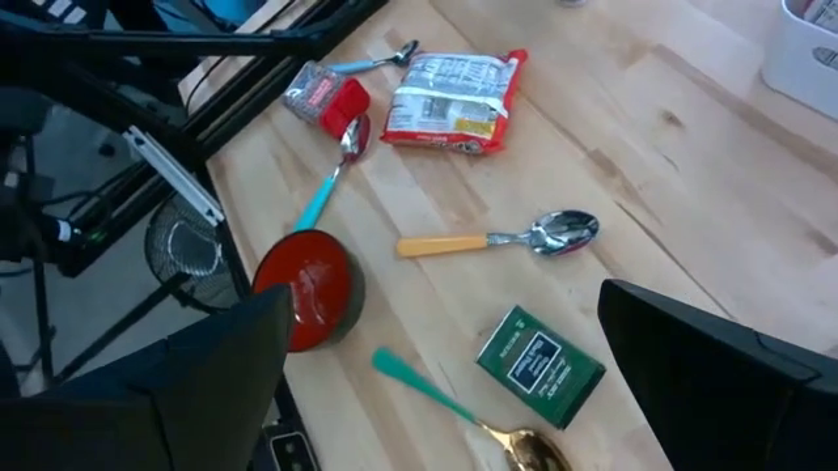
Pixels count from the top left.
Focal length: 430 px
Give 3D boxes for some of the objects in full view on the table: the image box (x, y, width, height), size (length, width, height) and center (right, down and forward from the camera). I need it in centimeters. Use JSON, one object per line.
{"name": "yellow handled spoon", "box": [397, 211, 203, 47], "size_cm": [18.6, 3.4, 2.1], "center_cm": [6.4, 0.7, 39.1]}
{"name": "red noodle packet", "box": [381, 50, 147, 104], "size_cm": [12.4, 10.8, 4.2], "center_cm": [3.6, -13.5, 43.8]}

